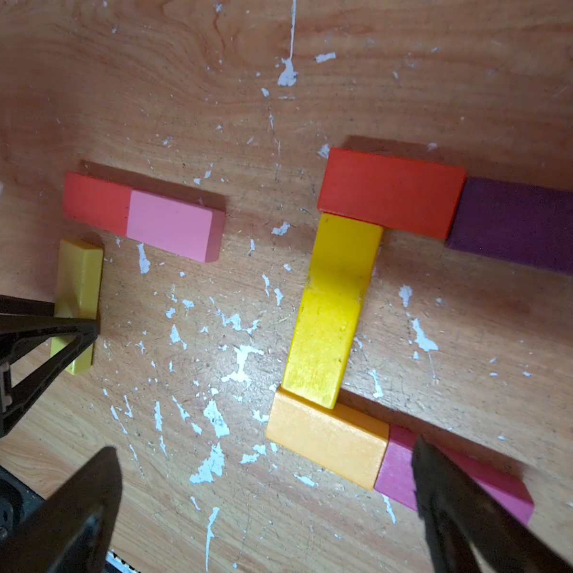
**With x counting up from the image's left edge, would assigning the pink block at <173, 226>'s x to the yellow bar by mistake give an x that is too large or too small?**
Too small

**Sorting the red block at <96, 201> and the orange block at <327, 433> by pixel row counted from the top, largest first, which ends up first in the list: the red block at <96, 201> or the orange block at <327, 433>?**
The orange block

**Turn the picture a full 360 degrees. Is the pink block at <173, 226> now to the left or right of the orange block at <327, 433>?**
Left

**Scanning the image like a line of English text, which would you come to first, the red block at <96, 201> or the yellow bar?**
The red block

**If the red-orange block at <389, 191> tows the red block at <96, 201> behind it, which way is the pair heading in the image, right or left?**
Right

